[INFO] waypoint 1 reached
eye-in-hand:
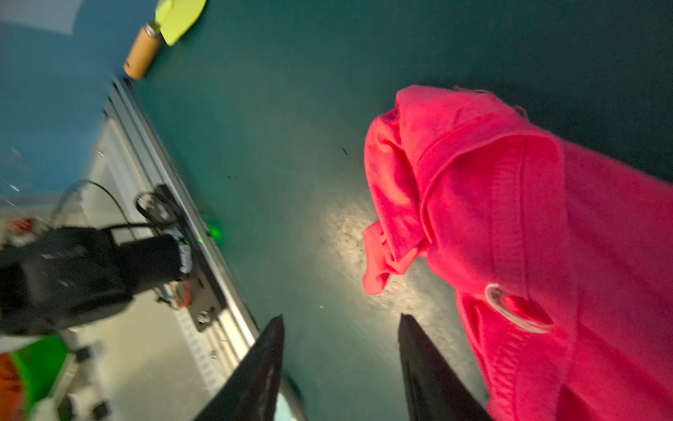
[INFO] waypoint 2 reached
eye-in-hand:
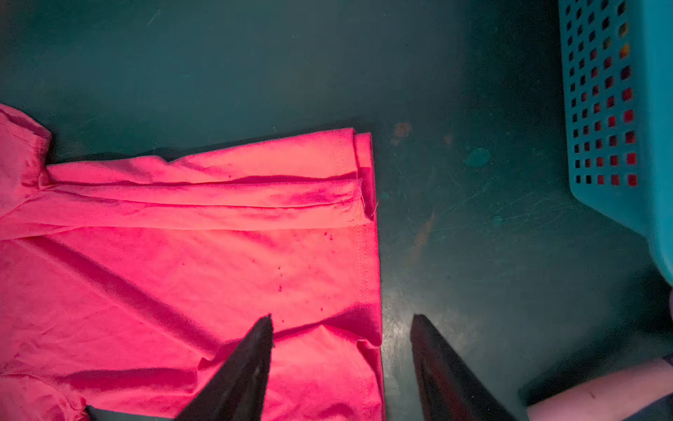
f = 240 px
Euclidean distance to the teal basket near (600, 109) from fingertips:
202 millimetres
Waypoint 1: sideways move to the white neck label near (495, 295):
87 millimetres right
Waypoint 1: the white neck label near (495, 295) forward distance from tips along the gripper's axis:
29 millimetres
